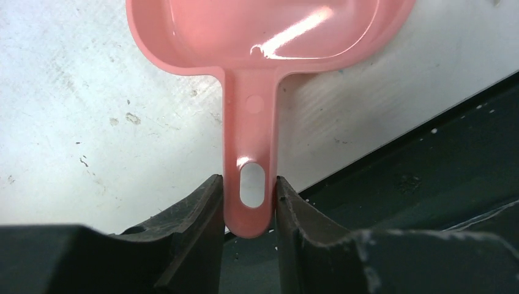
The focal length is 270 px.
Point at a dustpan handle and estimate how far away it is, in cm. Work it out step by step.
Position in the image: (249, 85)
Opposite edges: (250, 70), (250, 237)
Apparent size = 237 − 70 = 167 px
True size ≈ 8.8 cm
Depth = focal length × true size / apparent size = 270 × 8.8 / 167 = 14.2 cm
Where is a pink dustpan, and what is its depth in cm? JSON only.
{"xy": [247, 42], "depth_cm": 15.5}
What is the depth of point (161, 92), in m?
0.179
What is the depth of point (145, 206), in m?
0.211
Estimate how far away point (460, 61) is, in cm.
13.9
